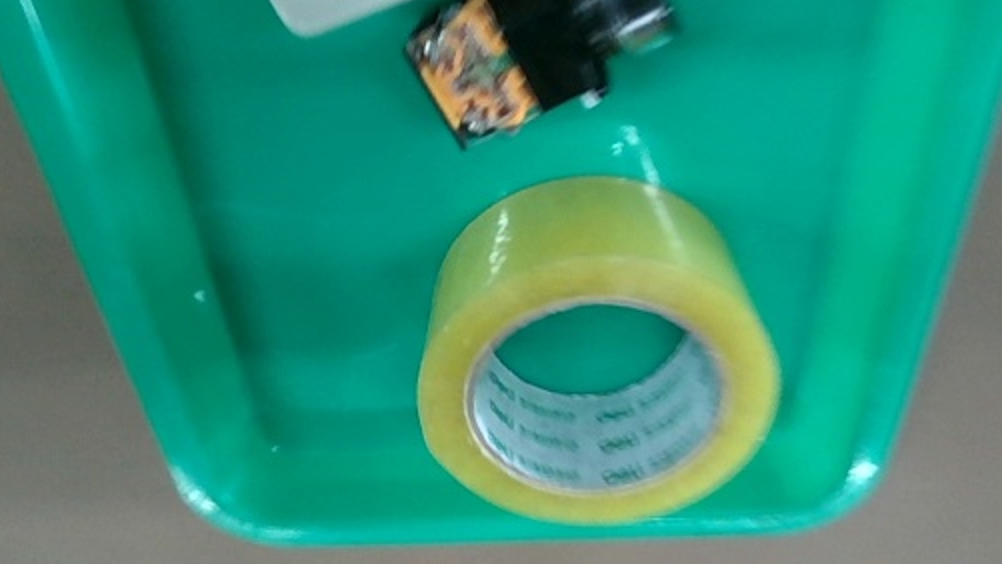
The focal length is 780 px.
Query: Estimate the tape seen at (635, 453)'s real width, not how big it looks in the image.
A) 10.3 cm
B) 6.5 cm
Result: A) 10.3 cm
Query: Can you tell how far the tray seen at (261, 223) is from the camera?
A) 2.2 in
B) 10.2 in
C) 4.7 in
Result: B) 10.2 in
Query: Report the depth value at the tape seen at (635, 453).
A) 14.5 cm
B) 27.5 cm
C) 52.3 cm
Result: B) 27.5 cm
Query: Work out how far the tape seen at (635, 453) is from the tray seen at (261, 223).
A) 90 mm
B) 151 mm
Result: B) 151 mm
